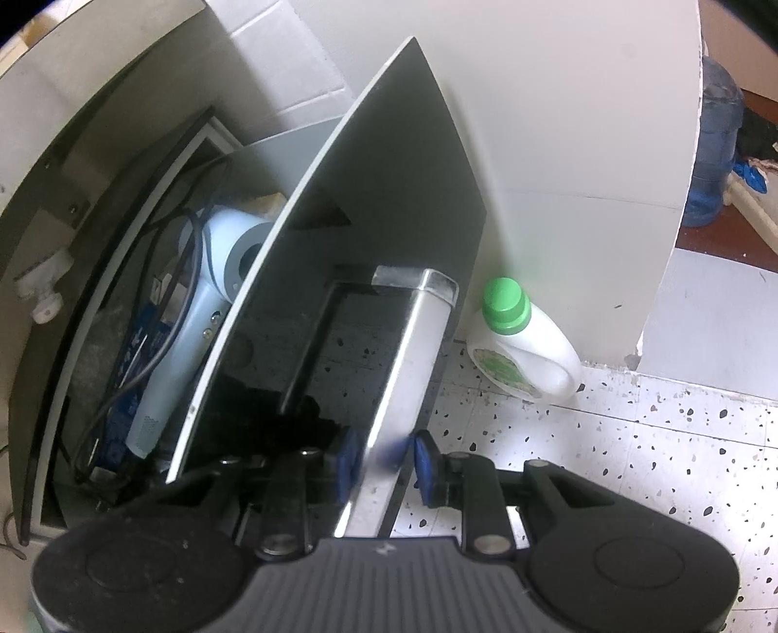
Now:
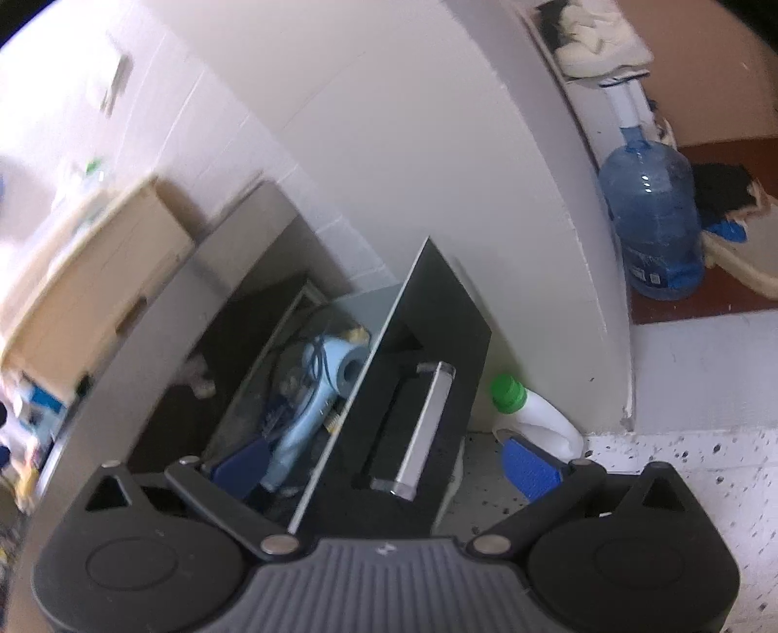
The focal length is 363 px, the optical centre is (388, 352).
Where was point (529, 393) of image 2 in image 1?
[533, 310]
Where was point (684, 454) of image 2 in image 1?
[689, 412]
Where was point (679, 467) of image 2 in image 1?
[681, 426]
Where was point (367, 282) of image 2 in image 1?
[307, 115]
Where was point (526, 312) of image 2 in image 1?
[572, 198]
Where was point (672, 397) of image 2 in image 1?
[682, 339]
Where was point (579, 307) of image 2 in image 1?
[653, 212]
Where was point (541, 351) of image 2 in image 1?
[569, 257]
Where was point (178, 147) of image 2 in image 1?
out of view
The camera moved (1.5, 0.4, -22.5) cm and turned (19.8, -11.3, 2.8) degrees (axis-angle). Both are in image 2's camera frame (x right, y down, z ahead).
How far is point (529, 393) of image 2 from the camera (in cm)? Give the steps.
Same point in image 1: (533, 310)
Lens distortion: too large to triangulate
Depth by eye ≈ 60.2 cm
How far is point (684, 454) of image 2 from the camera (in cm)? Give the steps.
Same point in image 1: (689, 412)
Lens distortion: too large to triangulate
Depth by eye ≈ 51.7 cm
